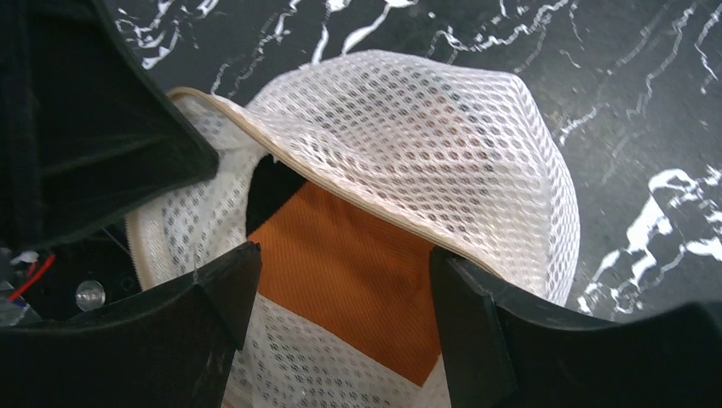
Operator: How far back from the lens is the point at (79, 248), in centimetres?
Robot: 23.6 centimeters
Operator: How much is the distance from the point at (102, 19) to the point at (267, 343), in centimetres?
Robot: 13.2 centimeters
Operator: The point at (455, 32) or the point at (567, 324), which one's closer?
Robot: The point at (567, 324)
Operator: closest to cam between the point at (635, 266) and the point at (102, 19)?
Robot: The point at (102, 19)
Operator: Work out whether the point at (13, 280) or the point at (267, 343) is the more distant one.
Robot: The point at (13, 280)
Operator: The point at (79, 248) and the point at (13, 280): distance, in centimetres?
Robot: 4.9 centimeters
